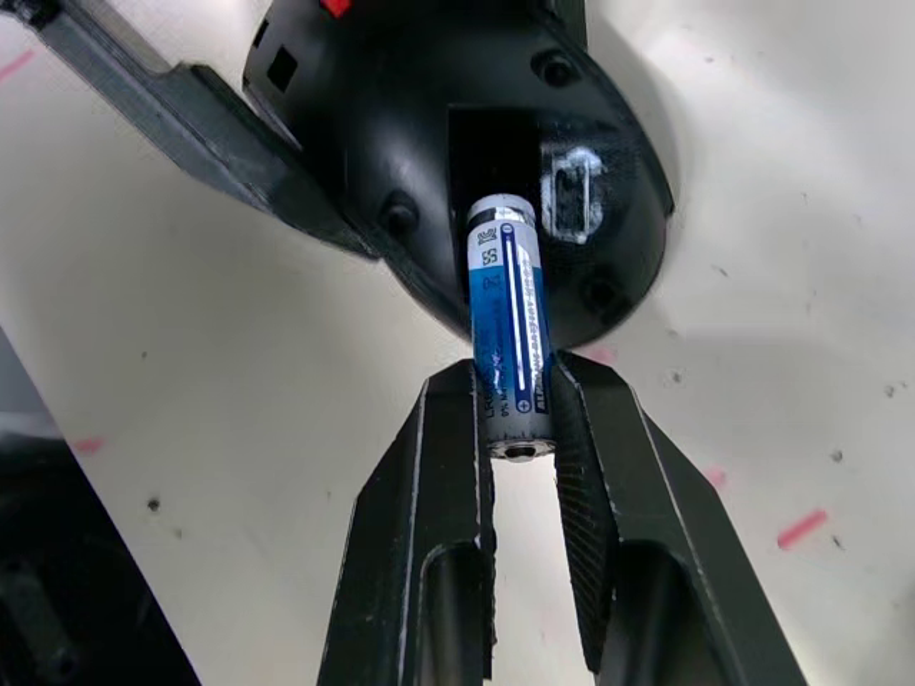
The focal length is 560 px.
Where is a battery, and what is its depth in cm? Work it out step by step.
Location: (512, 356)
Endpoints: (496, 194), (523, 459)
Span in the image = √((523 − 496)² + (459 − 194)²) = 266 px
Real span ≈ 4.9 cm
Depth = focal length × real span ÷ span in the image = 560 × 4.9 ÷ 266 = 10.3 cm
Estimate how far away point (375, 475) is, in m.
0.069
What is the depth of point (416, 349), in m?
0.130
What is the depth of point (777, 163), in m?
0.119
